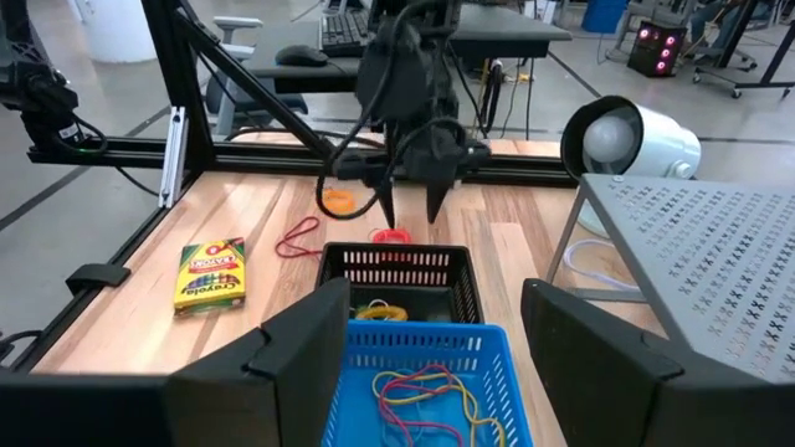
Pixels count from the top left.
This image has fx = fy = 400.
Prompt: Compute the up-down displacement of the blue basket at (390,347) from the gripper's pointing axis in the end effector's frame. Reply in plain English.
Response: About 172 mm down.

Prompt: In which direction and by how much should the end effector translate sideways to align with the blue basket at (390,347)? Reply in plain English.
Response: It comes to 17 mm left.

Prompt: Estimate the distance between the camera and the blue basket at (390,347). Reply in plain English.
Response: It's about 357 mm away.

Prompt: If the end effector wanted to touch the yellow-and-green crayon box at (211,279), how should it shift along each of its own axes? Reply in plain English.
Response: Move the gripper 217 mm left, 158 mm down and 298 mm forward.

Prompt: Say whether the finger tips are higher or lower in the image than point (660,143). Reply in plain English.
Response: The finger tips are lower in the image.

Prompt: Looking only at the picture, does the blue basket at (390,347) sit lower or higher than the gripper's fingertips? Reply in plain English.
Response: In the picture, the blue basket at (390,347) appears lower than the gripper's fingertips.

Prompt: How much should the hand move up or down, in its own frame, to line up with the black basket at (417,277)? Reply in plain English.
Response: The up/down offset of the black basket at (417,277) from the tool axis, in the gripper's frame, is 159 mm down.

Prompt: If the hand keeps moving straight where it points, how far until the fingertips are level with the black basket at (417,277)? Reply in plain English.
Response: I'd say 306 mm.

